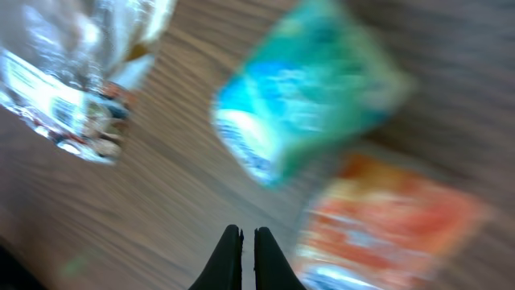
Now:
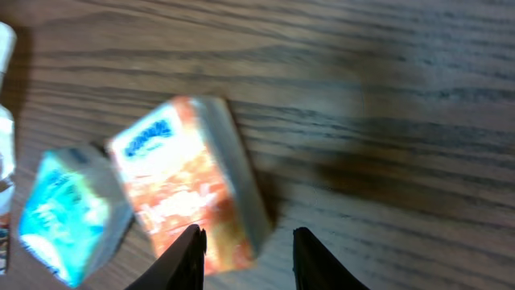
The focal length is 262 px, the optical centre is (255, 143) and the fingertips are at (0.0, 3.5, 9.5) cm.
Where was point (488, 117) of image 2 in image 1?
out of view
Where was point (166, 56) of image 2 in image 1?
out of view
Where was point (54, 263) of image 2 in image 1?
[263, 155]
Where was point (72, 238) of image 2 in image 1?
[320, 124]
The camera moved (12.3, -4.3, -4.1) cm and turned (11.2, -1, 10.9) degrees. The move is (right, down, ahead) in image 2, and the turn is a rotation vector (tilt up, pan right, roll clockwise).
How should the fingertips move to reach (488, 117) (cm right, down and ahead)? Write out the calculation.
In image 1: out of view, so can't triangulate
Estimated depth: about 8.9 cm
Right of the camera = (x - centre x) * depth / focal length = (488 - 255) * 8.9 / 262 = 7.9 cm
Down from the camera = (y - centre y) * depth / focal length = (117 - 143) * 8.9 / 262 = -0.9 cm
From the fingertips = (right, down, depth) - fingertips = (7.9, -0.9, 8.9) - (0.0, 3.5, 9.5) = (7.9, -4.4, -0.6) cm
Between the fingers? no
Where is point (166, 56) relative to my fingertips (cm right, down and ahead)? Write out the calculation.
In image 1: out of view, so can't triangulate
Estimated depth: about 13.2 cm
Right of the camera = (x - centre x) * depth / focal length = (166 - 255) * 13.2 / 262 = -4.5 cm
Down from the camera = (y - centre y) * depth / focal length = (56 - 143) * 13.2 / 262 = -4.4 cm
From the fingertips = (right, down, depth) - fingertips = (-4.5, -4.4, 13.2) - (0.0, 3.5, 9.5) = (-4.5, -7.9, 3.7) cm
Between the fingers? no
